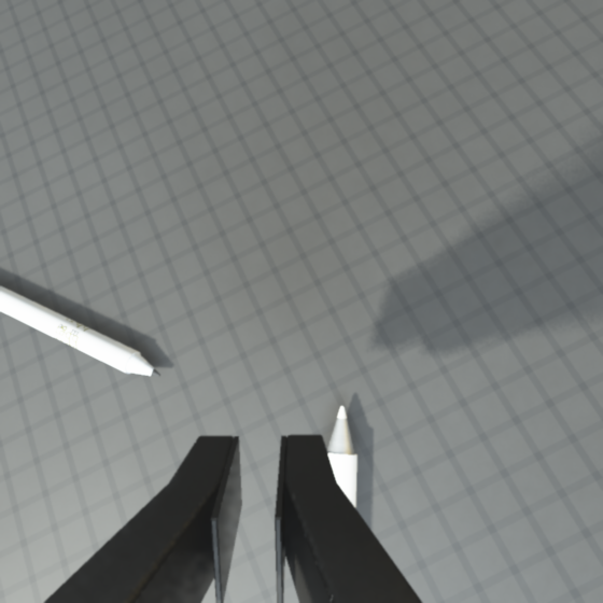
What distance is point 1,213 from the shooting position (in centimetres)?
20.7

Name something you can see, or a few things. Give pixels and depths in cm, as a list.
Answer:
- pen (74,334): 17.6 cm

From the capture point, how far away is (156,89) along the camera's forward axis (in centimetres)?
21.4

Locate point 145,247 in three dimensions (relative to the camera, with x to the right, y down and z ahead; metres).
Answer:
(-0.069, -0.024, 0.192)

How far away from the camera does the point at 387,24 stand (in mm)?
206

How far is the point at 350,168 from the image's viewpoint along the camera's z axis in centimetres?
18.9

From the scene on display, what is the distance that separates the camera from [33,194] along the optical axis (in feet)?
0.68

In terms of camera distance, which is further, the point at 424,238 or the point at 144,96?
the point at 144,96

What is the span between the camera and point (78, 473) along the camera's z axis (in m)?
0.17

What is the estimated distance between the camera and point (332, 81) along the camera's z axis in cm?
20.2

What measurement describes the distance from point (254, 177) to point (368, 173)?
5.0cm

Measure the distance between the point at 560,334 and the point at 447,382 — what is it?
4.5cm

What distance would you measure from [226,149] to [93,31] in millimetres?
109

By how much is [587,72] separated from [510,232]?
82mm

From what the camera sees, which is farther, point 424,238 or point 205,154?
point 205,154

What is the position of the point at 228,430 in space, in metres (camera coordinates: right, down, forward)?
(-0.028, 0.049, 0.167)

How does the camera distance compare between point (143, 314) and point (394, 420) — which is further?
point (143, 314)

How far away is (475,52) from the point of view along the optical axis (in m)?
0.20
